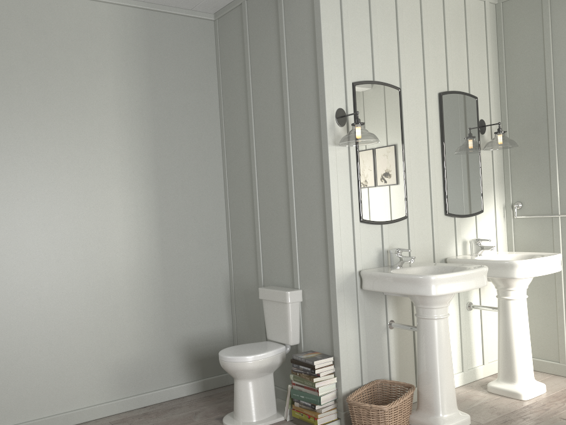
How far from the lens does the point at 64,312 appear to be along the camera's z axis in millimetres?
3406

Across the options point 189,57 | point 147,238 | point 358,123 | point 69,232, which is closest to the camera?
point 358,123

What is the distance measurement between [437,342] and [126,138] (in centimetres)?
235

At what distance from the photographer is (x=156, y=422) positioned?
3.40 meters

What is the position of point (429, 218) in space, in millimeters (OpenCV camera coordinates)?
(972, 39, 3749)

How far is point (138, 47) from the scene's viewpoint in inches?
149

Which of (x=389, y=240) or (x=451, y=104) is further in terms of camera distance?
(x=451, y=104)

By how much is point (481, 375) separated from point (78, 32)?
3.63 metres

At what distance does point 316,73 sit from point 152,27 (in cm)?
133

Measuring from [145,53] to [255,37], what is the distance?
0.77 meters

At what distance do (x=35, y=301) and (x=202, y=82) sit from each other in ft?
6.33

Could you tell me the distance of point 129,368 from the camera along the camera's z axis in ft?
12.0

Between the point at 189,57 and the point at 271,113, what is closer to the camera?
the point at 271,113

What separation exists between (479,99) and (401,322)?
1.76 meters

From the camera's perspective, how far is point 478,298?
4.05 metres

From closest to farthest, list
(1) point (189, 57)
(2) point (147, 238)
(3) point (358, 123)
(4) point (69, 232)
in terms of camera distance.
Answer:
(3) point (358, 123) → (4) point (69, 232) → (2) point (147, 238) → (1) point (189, 57)

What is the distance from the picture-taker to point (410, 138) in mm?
3662

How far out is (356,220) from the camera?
131 inches

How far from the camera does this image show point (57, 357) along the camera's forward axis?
11.1 ft

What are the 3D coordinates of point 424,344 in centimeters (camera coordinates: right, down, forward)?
(80, 75, 318)

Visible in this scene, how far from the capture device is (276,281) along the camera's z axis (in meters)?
3.69

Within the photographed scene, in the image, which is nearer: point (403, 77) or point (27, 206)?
point (27, 206)

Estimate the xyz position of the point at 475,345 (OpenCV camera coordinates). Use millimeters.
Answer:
(1363, 950, 4005)
